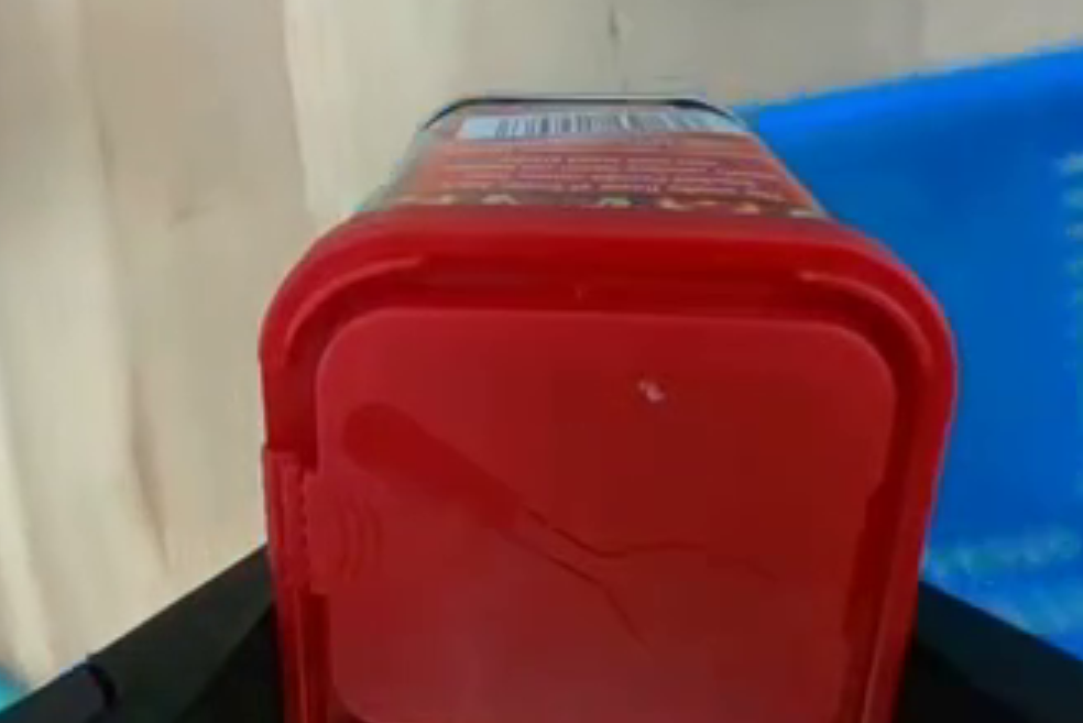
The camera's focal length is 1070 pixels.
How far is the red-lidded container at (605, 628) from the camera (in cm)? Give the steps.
Actual size ~ 4.6 cm
Edge pixels: (268, 529), (921, 542)
Apparent size = sqrt((921 - 268)**2 + (542 - 529)**2) = 653 px
Distance from the camera = focal length * actual size / apparent size = 1070 * 4.6 / 653 = 7.5 cm
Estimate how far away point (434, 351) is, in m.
0.071
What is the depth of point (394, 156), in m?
0.247
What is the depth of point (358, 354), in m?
0.072
